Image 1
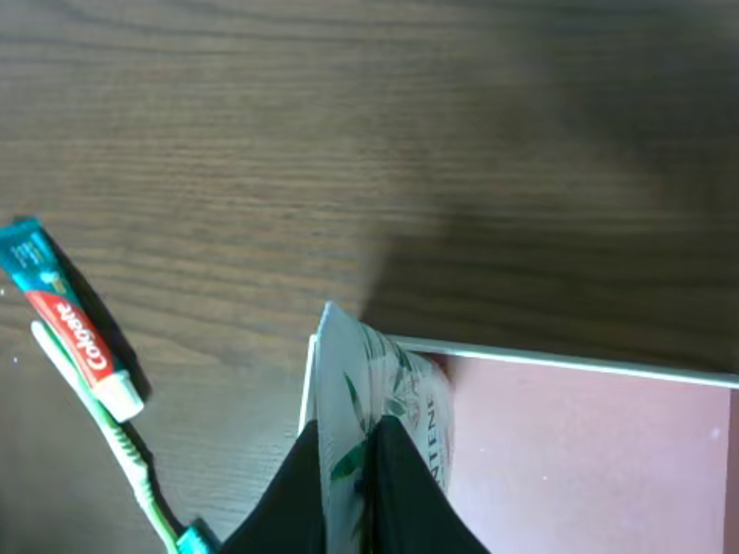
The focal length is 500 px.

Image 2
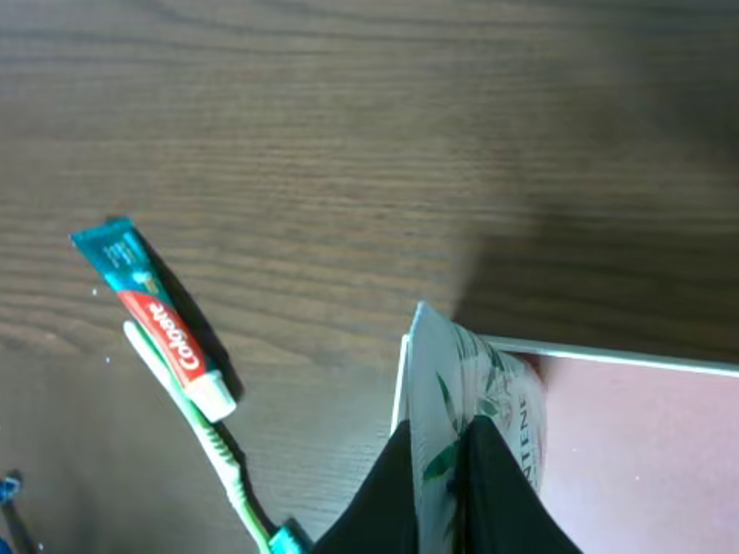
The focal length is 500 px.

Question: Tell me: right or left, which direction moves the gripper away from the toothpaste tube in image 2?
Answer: Right.

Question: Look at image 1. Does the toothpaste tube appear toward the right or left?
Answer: Left.

